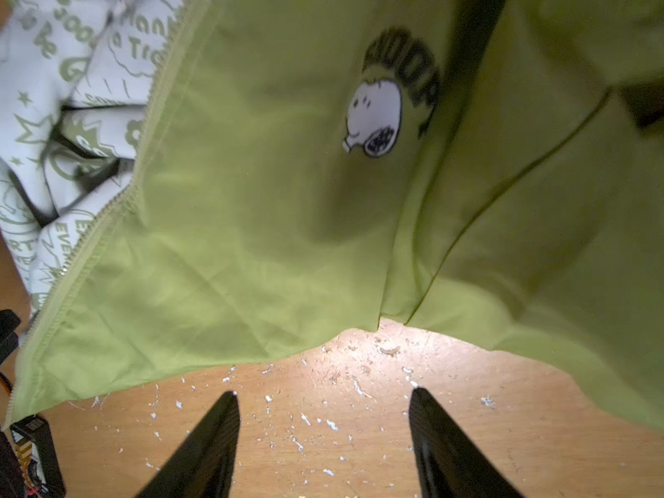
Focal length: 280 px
For this image, is the camera closer to the spot at x=71, y=88 or not, when compared with the spot at x=248, y=407?
yep
Need to know if the spot at x=527, y=425 is further from the camera than the spot at x=179, y=143.
yep
Let me know the depth of the spot at x=593, y=440. Answer in mm. Tell me briefly.
Estimated at 179 millimeters.
Tell me if the spot at x=50, y=52 is beyond 70 millimeters from the camera.
yep
How much distance lies between the spot at x=527, y=425 and the spot at x=179, y=143, point to point (mm)? Tell me briefly.
I'd say 263 millimeters.
how far apart the spot at x=71, y=88 and the spot at x=50, y=52
Answer in mm. Tell me briefly.
Somewhere around 17 millimeters.
Using depth, how far is the spot at x=593, y=440 from the spot at x=223, y=71 (mm)? Tell me briefly.
~285 millimeters
